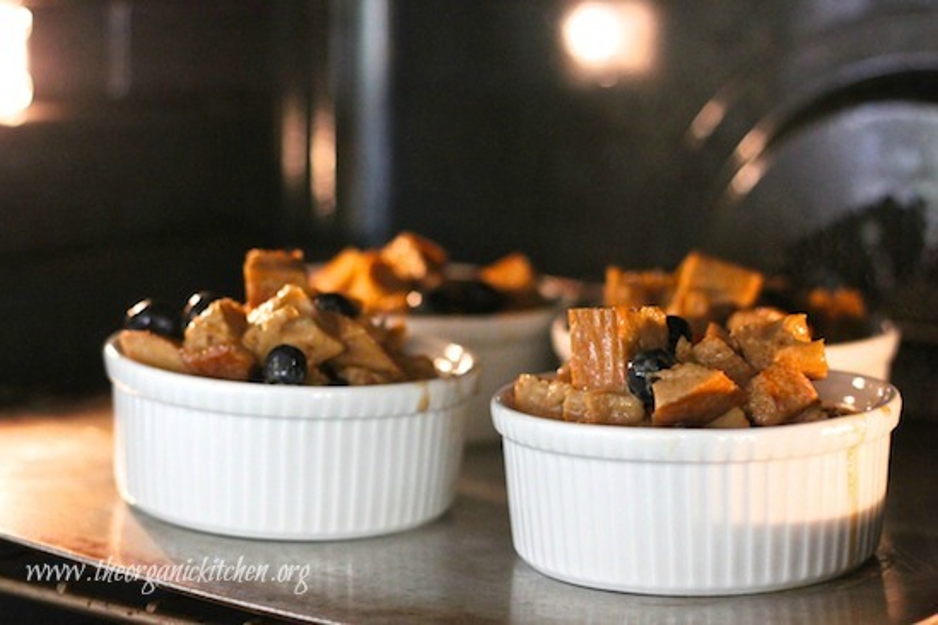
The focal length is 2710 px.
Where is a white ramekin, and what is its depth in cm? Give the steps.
Position in the image: (701, 499)
Edge pixels: (510, 509), (885, 485)
Size in the image = sqrt((885 - 510)^2 + (509 - 485)^2) = 376 px
Physical size ≈ 9.7 cm
Depth = focal length * physical size / size in the image = 2710 * 9.7 / 376 = 69.9 cm
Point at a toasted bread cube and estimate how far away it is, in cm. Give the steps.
Position in the image: (289, 328)
Edge pixels: (248, 315), (344, 347)
Size in the image = sqrt((344 - 248)^2 + (347 - 315)^2) = 101 px
Physical size ≈ 2.8 cm
Depth = focal length * physical size / size in the image = 2710 * 2.8 / 101 = 75.1 cm
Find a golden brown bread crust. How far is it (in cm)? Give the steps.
Position in the image: (272, 274)
Edge pixels: (245, 287), (303, 260)
Size in the image = sqrt((303 - 245)^2 + (287 - 260)^2) = 64 px
Physical size ≈ 1.9 cm
Depth = focal length * physical size / size in the image = 2710 * 1.9 / 64 = 80.5 cm
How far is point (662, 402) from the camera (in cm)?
68.8
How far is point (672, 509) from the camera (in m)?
0.694
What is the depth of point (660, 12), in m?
0.934
